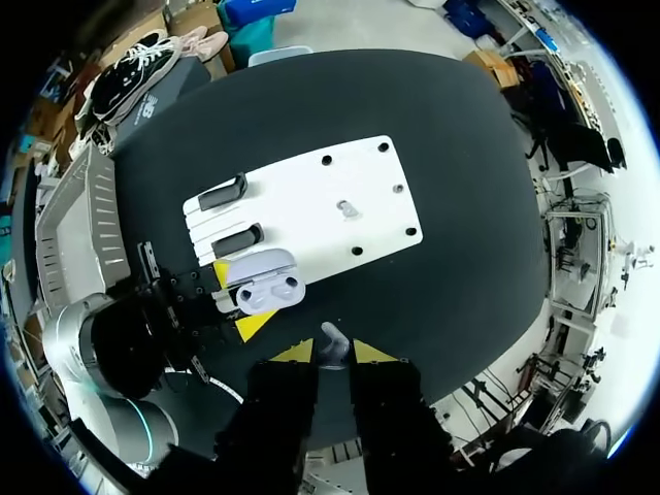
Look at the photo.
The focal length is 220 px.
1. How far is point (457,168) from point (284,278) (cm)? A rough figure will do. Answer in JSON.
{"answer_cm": 32}
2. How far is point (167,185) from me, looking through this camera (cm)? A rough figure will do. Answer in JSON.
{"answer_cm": 23}
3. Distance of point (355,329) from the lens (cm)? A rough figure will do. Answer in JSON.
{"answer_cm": 30}
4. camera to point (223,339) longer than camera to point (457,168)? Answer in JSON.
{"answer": false}
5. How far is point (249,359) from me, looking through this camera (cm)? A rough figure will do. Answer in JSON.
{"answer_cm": 28}
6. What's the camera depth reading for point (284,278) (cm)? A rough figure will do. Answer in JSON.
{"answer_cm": 14}
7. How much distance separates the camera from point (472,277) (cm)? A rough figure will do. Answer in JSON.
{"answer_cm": 33}
